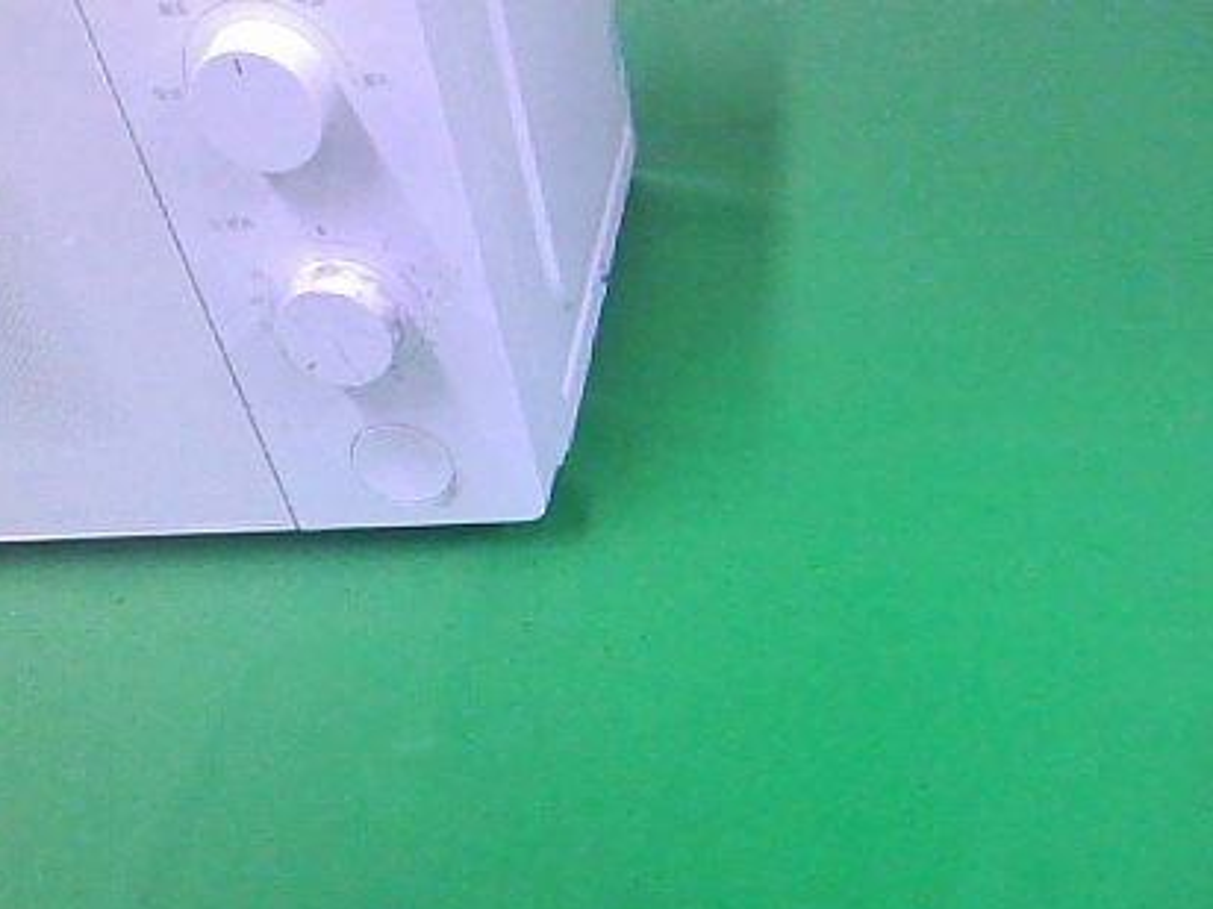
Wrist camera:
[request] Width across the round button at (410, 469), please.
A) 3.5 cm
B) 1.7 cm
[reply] A) 3.5 cm
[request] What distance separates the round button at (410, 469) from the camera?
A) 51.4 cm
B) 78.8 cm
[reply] A) 51.4 cm
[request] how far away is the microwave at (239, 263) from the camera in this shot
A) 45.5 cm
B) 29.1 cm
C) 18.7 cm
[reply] A) 45.5 cm
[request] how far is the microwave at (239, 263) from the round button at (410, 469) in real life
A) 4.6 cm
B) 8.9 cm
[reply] B) 8.9 cm
